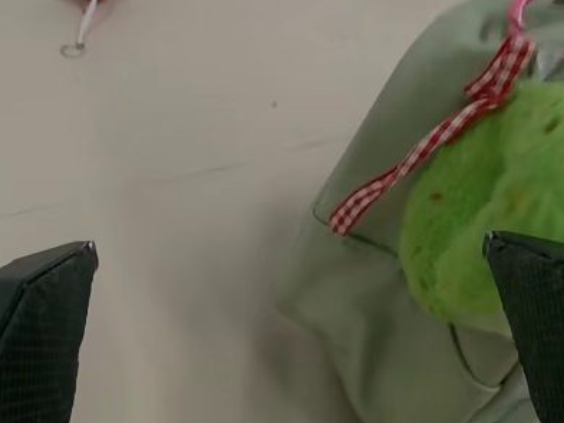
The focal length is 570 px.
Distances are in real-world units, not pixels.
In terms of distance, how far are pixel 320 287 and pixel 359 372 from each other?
1.32 inches

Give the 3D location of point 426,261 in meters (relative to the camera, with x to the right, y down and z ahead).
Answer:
(0.038, 0.013, 0.152)

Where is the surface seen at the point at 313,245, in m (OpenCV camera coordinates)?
(0.011, 0.012, 0.207)

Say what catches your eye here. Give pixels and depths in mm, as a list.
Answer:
- keychain (513, 205): 133 mm

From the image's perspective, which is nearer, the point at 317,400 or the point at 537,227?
the point at 537,227

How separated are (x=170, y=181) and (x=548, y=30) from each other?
0.207 m

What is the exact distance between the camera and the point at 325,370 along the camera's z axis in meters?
0.233

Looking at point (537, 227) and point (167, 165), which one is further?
point (167, 165)

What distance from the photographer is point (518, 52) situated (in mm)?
142

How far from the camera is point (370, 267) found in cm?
19.3

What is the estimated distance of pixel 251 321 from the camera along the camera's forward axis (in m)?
0.245

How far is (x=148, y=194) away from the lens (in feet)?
0.977

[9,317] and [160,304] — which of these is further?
[160,304]

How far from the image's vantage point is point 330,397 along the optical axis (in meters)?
0.223

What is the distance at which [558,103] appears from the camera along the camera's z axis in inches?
5.25

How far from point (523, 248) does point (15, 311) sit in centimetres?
7.8

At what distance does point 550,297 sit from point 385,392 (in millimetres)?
124

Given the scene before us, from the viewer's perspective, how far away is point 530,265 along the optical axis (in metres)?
0.093
